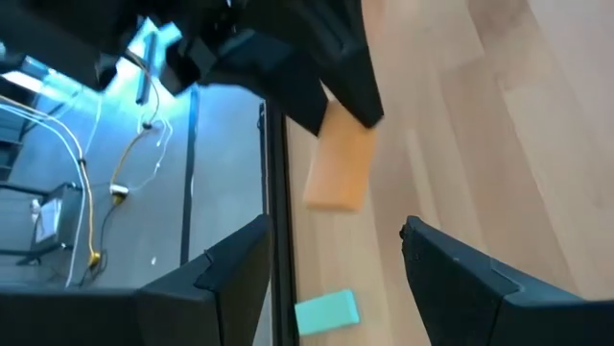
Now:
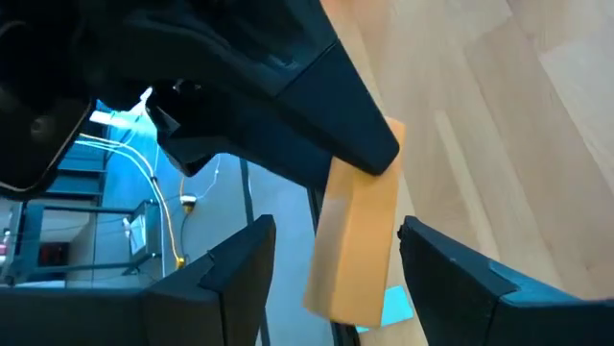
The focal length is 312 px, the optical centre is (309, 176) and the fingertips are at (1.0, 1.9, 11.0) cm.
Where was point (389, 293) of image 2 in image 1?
[337, 296]
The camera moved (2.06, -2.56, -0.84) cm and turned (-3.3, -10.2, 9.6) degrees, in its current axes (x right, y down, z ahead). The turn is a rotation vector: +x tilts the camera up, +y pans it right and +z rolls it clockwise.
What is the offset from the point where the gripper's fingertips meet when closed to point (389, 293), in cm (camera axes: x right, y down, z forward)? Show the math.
In image 1: (337, 296)
Lens distortion: small
Without the rotation = (337, 296) rotated by (3.3, 10.2, -9.6) degrees = (412, 269)
Parallax in y = 269 - 293 = -24 px
Pixels from centre = 269 - 176 = 93 px
Depth = (focal length * move down - pixels from centre * move ahead) / parallax = (312 * (-2.56) - 93 * (-0.84)) / (-24) = (-798.72 - (-78.12)) / (-24) = -720.6 / (-24) = 30.0 cm
Right of the camera = (x - centre x) * depth / focal length = (389 - 309) * 30.0 / 312 = 7.7 cm
Down from the camera = (y - centre y) * depth / focal length = (293 - 176) * 30.0 / 312 = 11.2 cm
From the fingertips = (right, down, depth) - fingertips = (7.7, 11.2, 30.0) - (1.0, 1.9, 11.0) = (6.7, 9.3, 19.0) cm
Would the fingertips close on that exact spot? no
